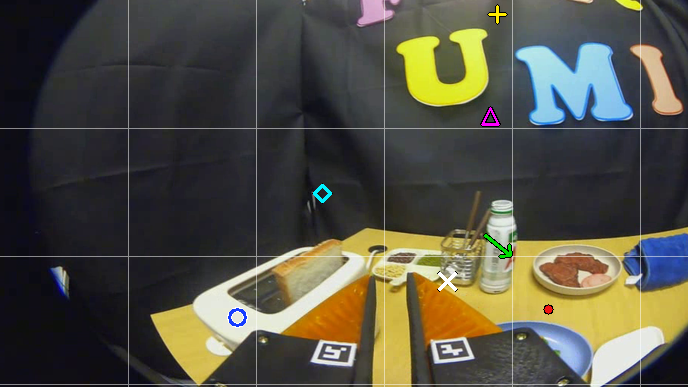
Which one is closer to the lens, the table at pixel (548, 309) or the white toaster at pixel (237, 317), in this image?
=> That would be the white toaster.
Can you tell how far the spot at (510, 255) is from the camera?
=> Its depth is about 343 millimeters.
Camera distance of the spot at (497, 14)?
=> Estimated at 499 millimeters.
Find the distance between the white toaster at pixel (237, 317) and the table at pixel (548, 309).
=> Approximately 444 millimeters.
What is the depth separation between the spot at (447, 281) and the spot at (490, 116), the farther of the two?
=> The spot at (490, 116) sits 178 millimeters further back.
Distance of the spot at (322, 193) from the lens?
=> Its depth is about 1057 millimeters.
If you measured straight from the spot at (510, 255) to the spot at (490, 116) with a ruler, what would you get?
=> Approximately 502 millimeters.
